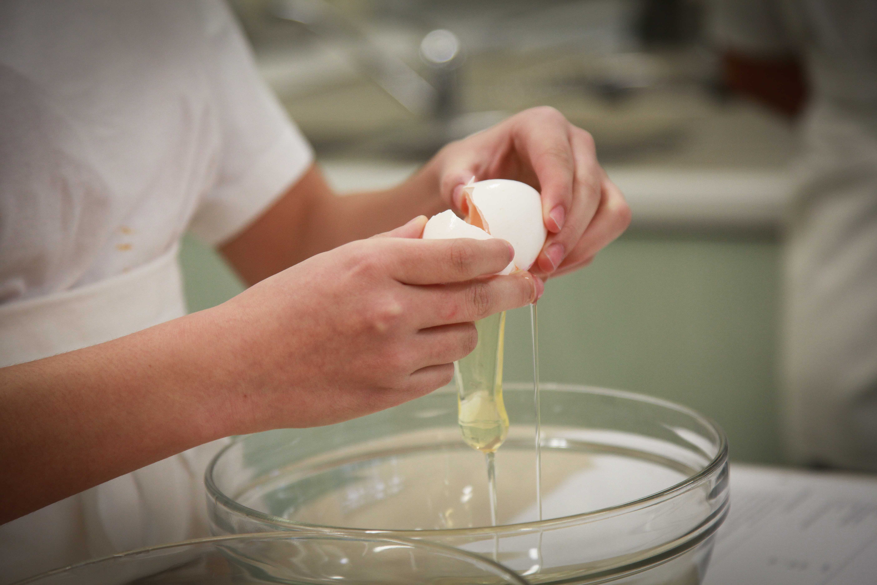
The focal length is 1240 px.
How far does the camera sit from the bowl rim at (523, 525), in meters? 0.477 metres
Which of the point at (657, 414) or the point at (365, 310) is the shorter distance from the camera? the point at (365, 310)
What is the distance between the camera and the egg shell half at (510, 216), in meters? 0.557 metres
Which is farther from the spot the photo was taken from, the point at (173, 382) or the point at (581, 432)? the point at (581, 432)
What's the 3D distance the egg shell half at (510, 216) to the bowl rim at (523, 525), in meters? 0.148 metres
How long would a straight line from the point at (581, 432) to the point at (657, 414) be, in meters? 0.045 metres
